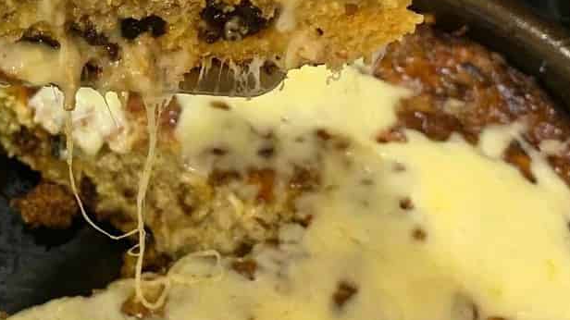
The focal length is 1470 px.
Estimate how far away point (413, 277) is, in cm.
33.5
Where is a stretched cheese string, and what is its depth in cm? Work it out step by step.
Location: (141, 212)
Opposite edges: (110, 109), (163, 304)
Apparent span = √((163 - 110)² + (304 - 109)²) = 202 px
Actual span ≈ 4.5 cm
Depth = focal length · actual span / apparent span = 1470 · 4.5 / 202 = 32.7 cm
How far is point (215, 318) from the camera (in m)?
0.335
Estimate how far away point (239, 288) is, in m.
0.340
